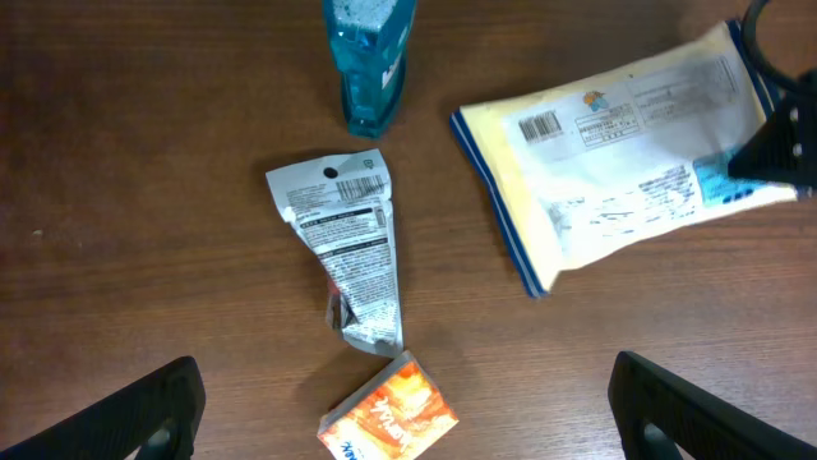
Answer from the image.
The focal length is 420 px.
(1) fingertips to the packet at [329, 189], forward component along the gripper's axis only?
Solution: 0.180 m
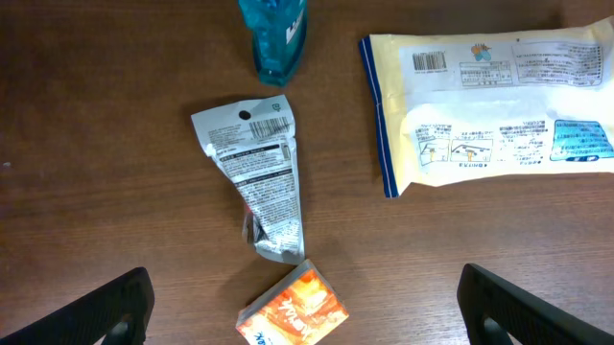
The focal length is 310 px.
(2) fingertips to the packet at [495, 104], forward component along the gripper's axis only?
Solution: 0.172 m
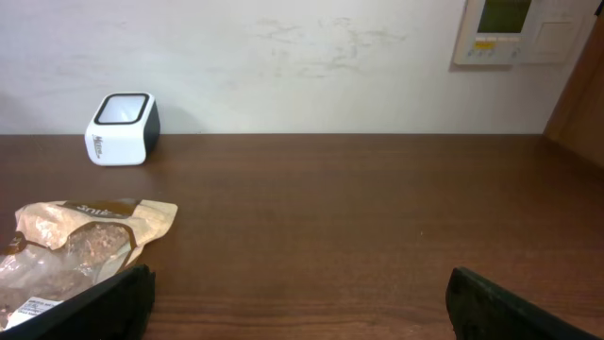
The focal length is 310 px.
(3) fingertips to the brown snack bag at [80, 239], forward component along the gripper's axis only?
Solution: 0.170 m
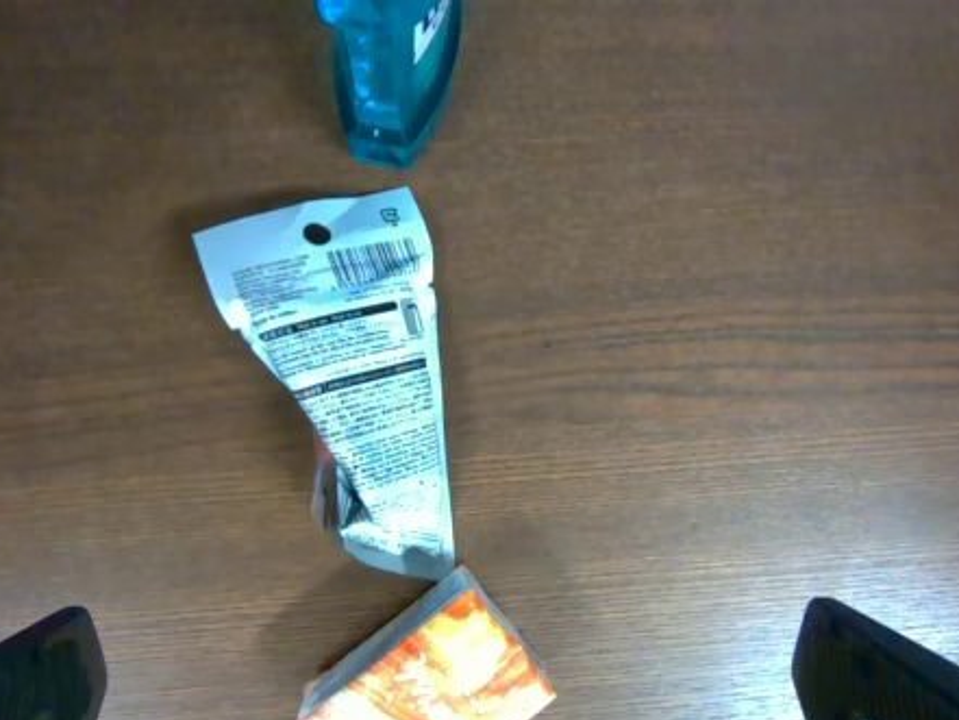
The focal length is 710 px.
(4) fingertips to the bottle at [412, 68], forward component along the gripper's axis only?
Solution: 0.142 m
